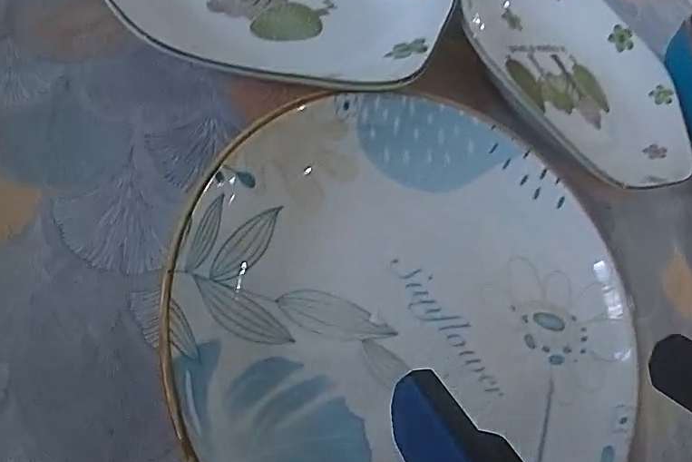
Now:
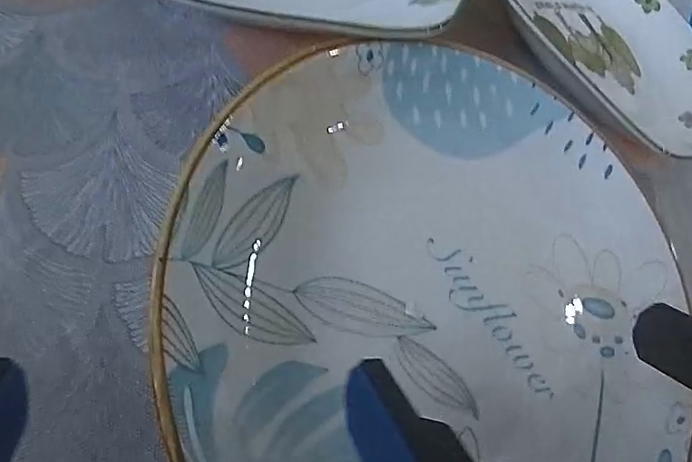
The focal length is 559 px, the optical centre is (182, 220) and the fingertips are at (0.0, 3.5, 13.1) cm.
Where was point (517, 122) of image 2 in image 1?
[477, 160]
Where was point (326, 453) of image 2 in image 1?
[299, 432]
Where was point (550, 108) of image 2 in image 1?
[508, 147]
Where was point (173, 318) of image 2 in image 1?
[178, 317]
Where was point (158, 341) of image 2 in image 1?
[166, 335]
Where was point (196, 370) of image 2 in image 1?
[195, 359]
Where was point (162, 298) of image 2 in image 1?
[170, 301]
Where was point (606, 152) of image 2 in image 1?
[558, 185]
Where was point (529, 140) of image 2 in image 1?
[488, 175]
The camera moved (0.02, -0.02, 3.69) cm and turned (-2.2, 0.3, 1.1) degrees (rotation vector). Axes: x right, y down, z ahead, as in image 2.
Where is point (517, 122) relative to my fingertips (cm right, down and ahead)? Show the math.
In image 1: (477, 160)
Lens distortion: too large to triangulate
Depth ≈ 18.3 cm
Right of the camera ≈ 12.8 cm
Down from the camera ≈ -3.7 cm
From the fingertips = (right, down, depth) − fingertips = (12.8, -3.7, 18.3) − (0.0, 3.5, 13.1) = (12.8, -7.2, 5.2) cm
Between the fingers? no
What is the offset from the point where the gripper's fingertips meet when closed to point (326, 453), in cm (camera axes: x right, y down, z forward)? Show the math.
In image 1: (299, 432)
Lens distortion: large, but it has little effect on this depth
Without the rotation = (299, 432) rotated by (2.2, -0.3, -1.1) degrees = (298, 405)
Disparity in y = 405 − 453 = -48 px
Pixels from centre = 405 − 220 = 185 px
Depth = (focal length × move down − pixels from centre × move ahead) / disparity = (559 × (-0.02) − 185 × 3.69) / (-48) = (-11.18 − 682.65) / (-48) = -693.83 / (-48) = 14.5 cm
Right of the camera ≈ 4.1 cm
Down from the camera ≈ 6.6 cm
From the fingertips = (right, down, depth) − fingertips = (4.1, 6.6, 14.5) − (0.0, 3.5, 13.1) = (4.1, 3.1, 1.4) cm
Between the fingers? no
